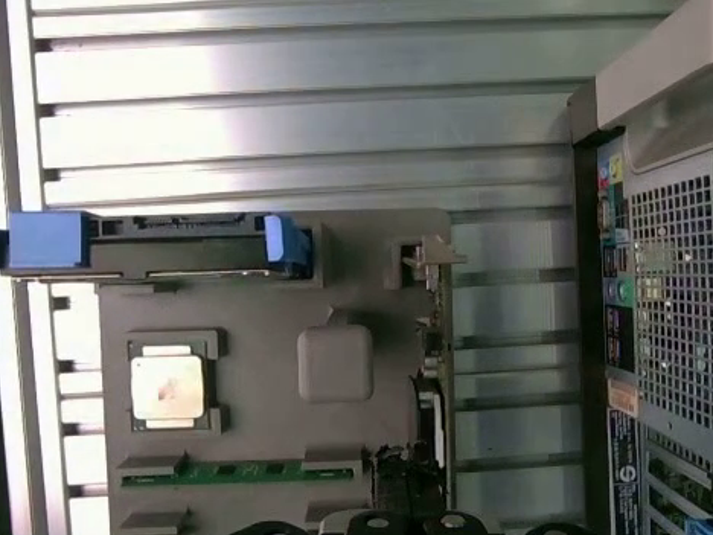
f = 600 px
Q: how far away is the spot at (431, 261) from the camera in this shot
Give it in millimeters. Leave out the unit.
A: 252
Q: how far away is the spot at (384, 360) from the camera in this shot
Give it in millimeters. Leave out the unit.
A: 372
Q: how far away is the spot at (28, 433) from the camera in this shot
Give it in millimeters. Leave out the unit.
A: 380
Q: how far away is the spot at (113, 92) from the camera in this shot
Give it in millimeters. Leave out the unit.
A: 382
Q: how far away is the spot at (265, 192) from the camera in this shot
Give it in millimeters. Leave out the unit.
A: 380
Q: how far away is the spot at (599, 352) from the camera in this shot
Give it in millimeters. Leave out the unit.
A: 359
